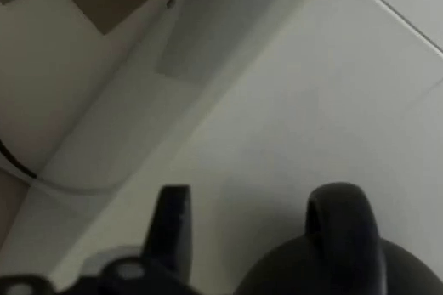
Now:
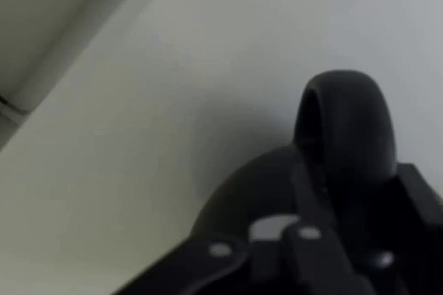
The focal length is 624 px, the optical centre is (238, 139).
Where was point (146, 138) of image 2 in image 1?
hidden
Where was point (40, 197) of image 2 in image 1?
out of view
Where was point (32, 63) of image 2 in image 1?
[57, 139]
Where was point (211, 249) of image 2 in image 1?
on the gripper
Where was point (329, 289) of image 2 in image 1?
on the gripper
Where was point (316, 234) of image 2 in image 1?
on the gripper
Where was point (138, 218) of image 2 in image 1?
out of view
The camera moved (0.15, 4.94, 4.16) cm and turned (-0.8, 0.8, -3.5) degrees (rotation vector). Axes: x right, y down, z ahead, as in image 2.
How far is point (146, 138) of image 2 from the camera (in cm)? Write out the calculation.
In image 1: hidden, so can't triangulate
Estimated depth ≈ 25.2 cm
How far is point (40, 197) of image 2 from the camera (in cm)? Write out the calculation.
In image 1: out of view, so can't triangulate
Estimated depth ≈ 26.4 cm
